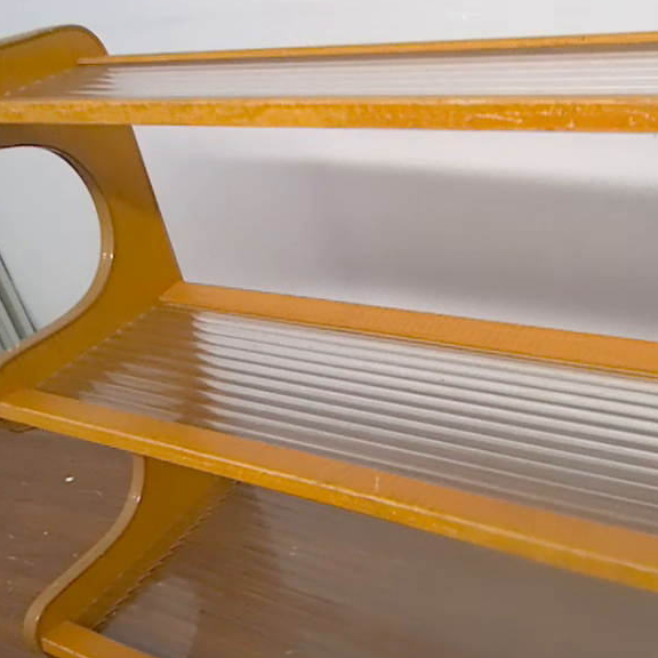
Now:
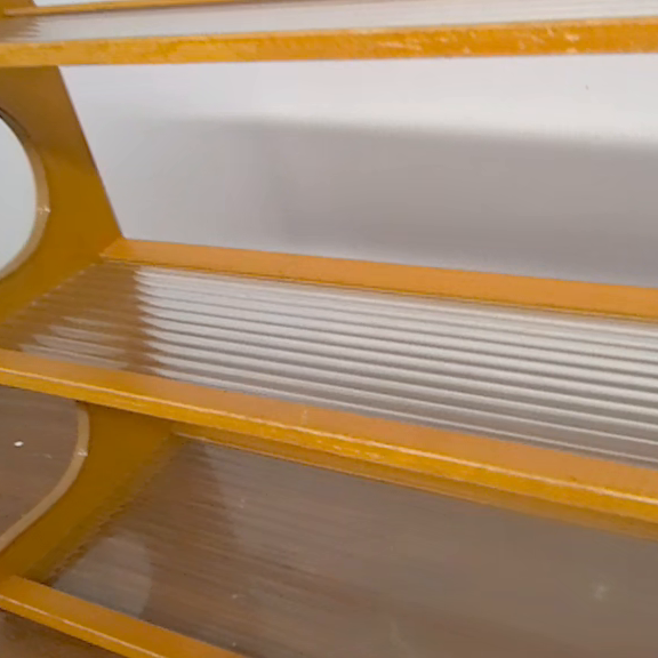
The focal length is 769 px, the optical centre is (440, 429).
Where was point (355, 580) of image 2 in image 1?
[411, 638]
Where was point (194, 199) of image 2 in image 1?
[248, 238]
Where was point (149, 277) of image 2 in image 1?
[208, 322]
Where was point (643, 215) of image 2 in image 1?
out of view
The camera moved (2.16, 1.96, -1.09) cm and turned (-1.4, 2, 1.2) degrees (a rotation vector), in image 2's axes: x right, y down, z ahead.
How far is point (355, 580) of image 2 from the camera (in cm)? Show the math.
In image 1: (411, 638)
Lens distortion: small, but non-square pixels can throw off triangulation
Depth ≈ 48.3 cm
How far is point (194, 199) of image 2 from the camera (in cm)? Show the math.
In image 1: (248, 238)
Lens distortion: small, but non-square pixels can throw off triangulation
Depth ≈ 65.7 cm
